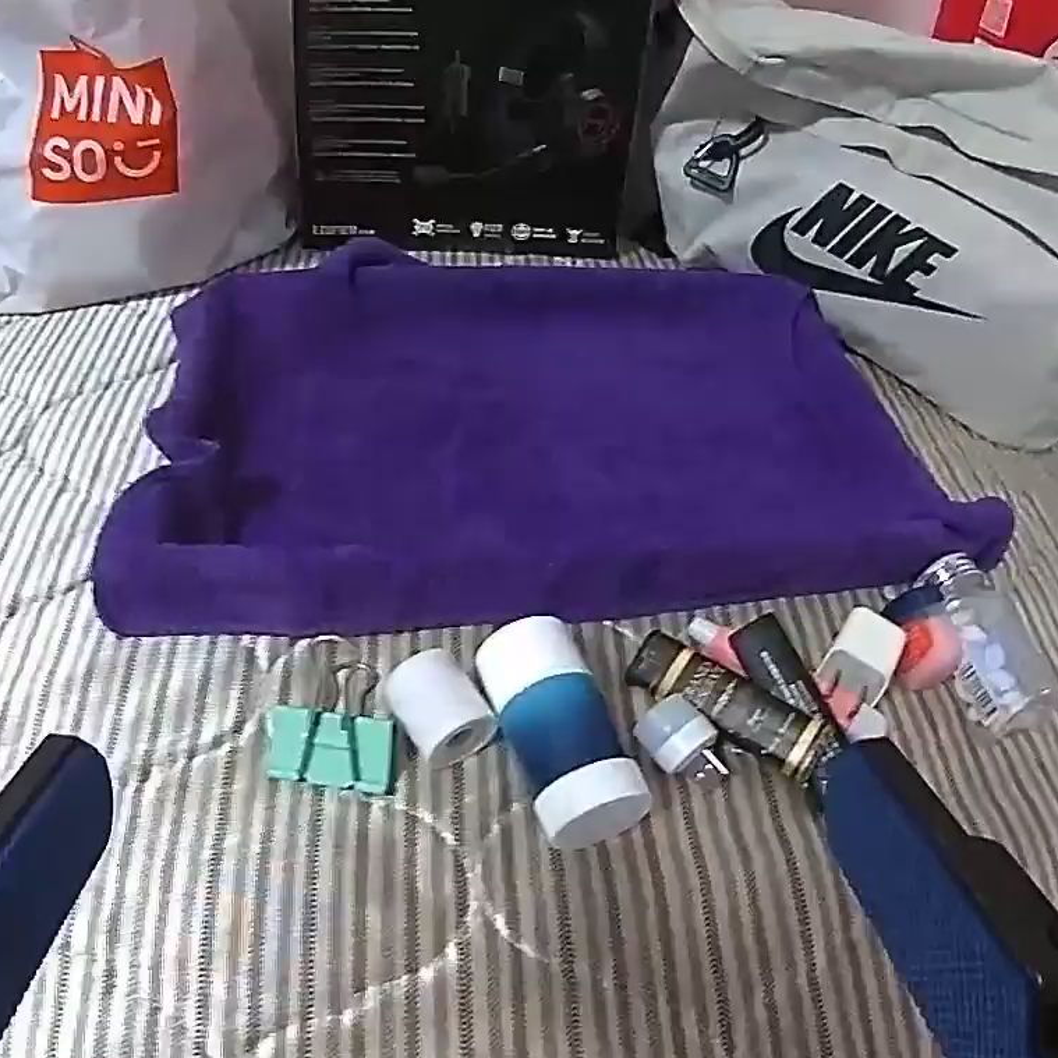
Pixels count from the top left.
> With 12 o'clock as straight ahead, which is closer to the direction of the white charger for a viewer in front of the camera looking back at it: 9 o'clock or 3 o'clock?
9 o'clock
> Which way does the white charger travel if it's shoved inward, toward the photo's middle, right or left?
left
